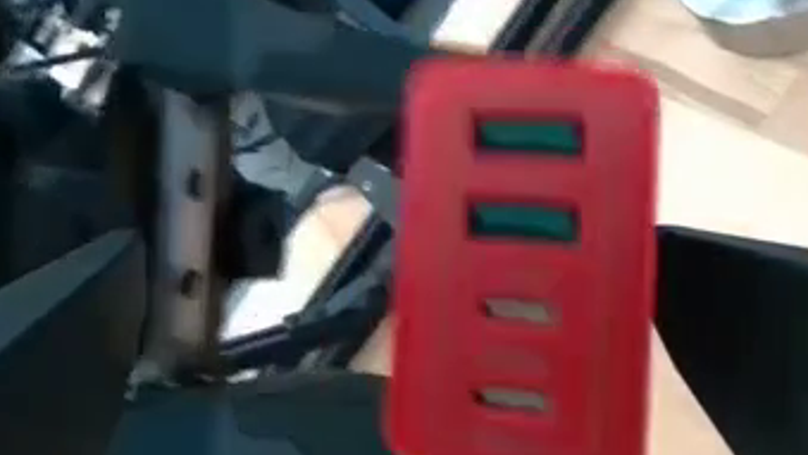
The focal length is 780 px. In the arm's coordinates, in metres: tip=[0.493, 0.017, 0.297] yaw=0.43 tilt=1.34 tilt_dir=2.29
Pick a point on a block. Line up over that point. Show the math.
Block: pixel (527, 267)
Spot straight below the gripper: below the picture
Gap right in the picture ≈ 0.019 m
Gap up in the picture ≈ -0.013 m (measured parallel to the ground, though from here the point appears above the landing spot)
Picture right, in the arm's axes = (cos(yaw), sin(yaw)) = (cos(0.43), sin(0.43)) = (0.909, 0.417)
Picture up, in the arm's axes = (-sin(yaw), cos(yaw)) = (-0.417, 0.909)
Move = gap right × picture right + gap up × picture up = 0.019 × (0.909, 0.417) + (-0.013) × (-0.417, 0.909) = (0.023, -0.004) m
Target = tip + move = (0.493, 0.017) + (0.023, -0.004) = (0.516, 0.013) m
Distance to move = √(0.023² + (-0.004)²) = 0.023 m
Lined up to begin with (within 0.02 m)? 0.023 ≥ 0.02, so no
